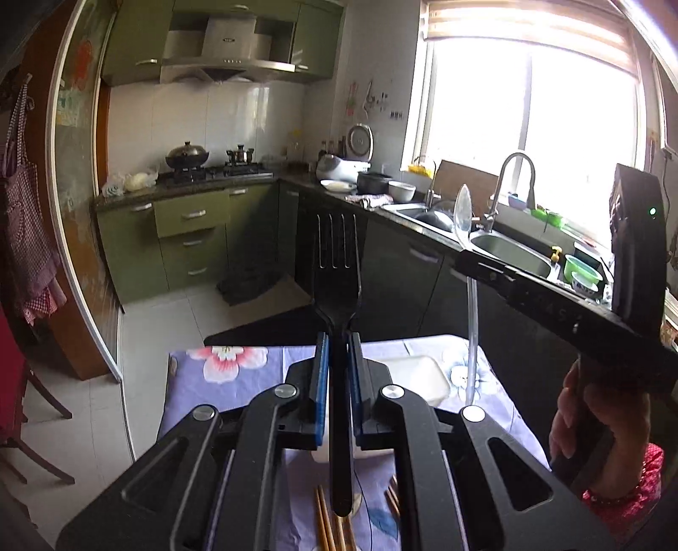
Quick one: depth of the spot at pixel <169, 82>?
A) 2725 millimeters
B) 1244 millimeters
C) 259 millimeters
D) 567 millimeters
B
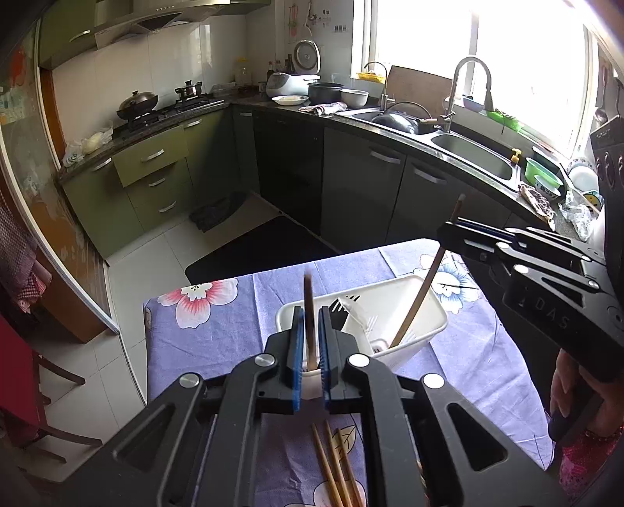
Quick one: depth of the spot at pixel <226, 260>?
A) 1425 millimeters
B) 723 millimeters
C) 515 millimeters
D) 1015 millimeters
A
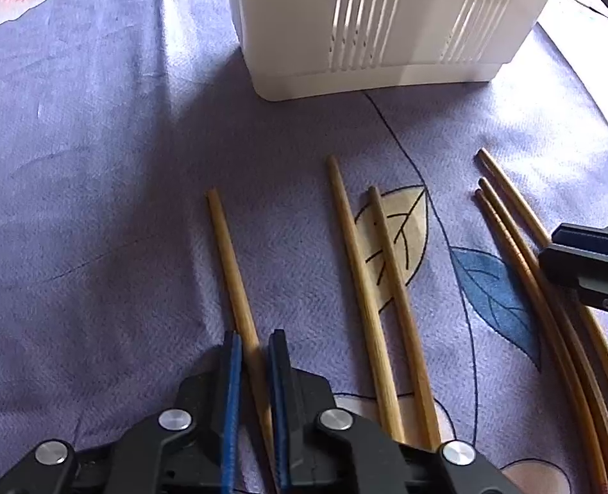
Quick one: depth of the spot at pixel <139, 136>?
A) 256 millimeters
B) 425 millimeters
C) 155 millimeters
C
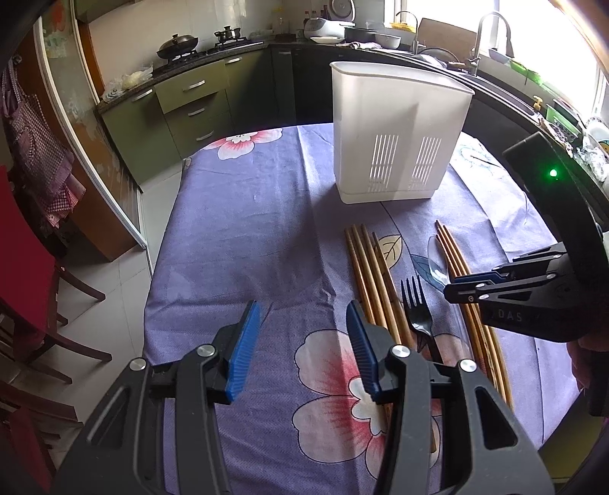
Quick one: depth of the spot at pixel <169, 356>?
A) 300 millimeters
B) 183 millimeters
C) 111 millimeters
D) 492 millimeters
B
